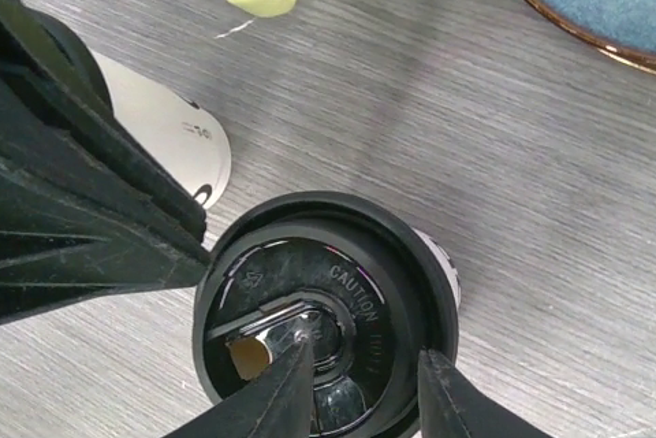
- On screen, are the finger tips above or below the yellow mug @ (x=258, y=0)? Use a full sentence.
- The finger tips appear below the yellow mug @ (x=258, y=0) in the picture.
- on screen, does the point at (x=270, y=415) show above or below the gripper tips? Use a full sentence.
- The point at (x=270, y=415) appears below the gripper tips in the photo.
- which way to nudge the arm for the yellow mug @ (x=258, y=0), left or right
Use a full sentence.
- The yellow mug @ (x=258, y=0) is positioned to the gripper's left.
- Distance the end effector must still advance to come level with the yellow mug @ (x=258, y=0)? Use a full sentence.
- The fingertips would come level with the yellow mug @ (x=258, y=0) after a forward move of 12.1 cm.
